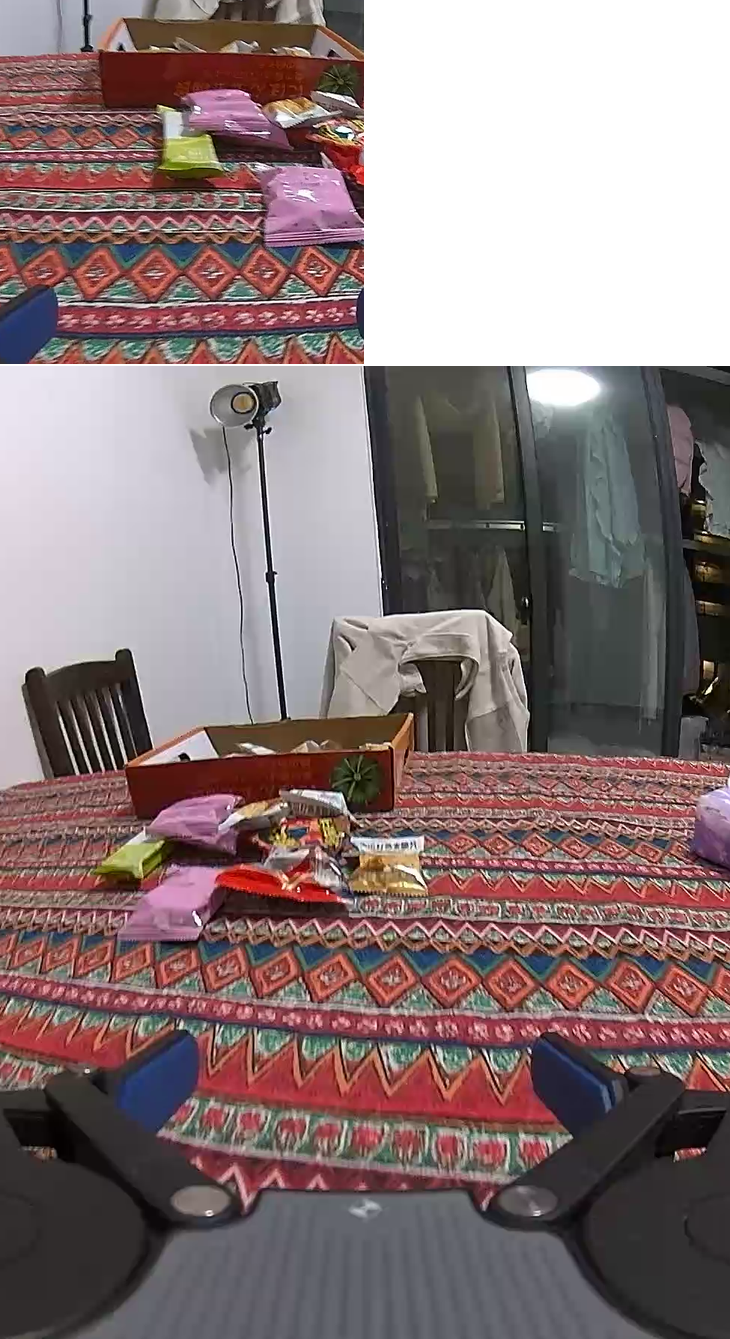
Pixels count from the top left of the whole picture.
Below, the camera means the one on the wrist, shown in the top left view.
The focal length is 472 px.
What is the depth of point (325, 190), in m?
0.353
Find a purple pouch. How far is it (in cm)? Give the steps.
Position in the image: (310, 206)
Edge pixels: (265, 208), (352, 201)
Span in the image = √((352 - 265)² + (208 - 201)²) = 87 px
Real span ≈ 6.6 cm
Distance from the camera = focal length · real span / span in the image = 472 · 6.6 / 87 = 35.8 cm
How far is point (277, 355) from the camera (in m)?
0.238
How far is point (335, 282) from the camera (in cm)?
29.2
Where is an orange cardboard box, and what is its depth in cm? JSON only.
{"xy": [231, 74], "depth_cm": 53.6}
